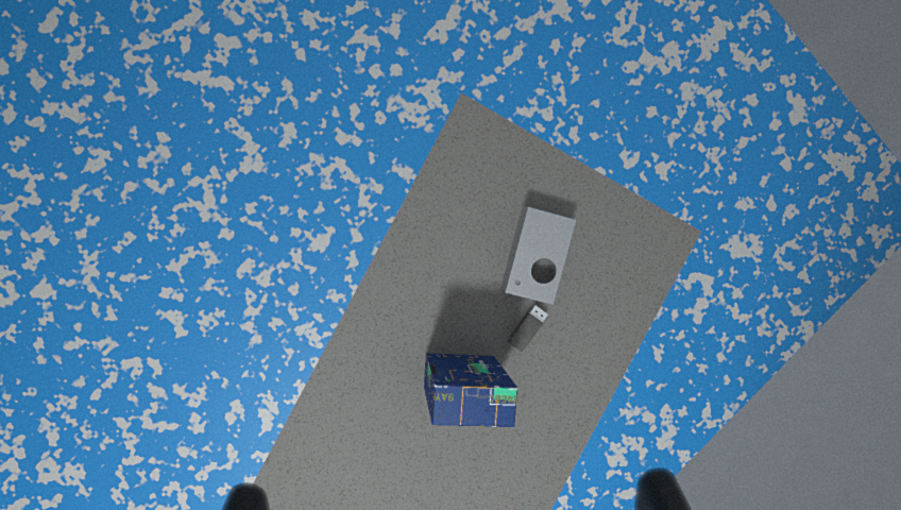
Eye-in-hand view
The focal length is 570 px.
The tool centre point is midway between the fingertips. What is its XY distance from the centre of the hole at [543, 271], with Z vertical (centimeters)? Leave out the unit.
11.9
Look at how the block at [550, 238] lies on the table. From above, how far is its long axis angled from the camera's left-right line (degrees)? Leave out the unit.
75
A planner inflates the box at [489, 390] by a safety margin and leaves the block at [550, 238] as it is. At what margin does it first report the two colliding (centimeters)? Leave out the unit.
5.8
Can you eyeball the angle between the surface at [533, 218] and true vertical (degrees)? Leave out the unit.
90
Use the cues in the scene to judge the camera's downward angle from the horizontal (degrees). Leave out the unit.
83
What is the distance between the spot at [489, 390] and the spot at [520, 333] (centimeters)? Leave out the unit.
9.6
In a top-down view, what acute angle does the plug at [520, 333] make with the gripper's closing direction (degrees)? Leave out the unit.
52
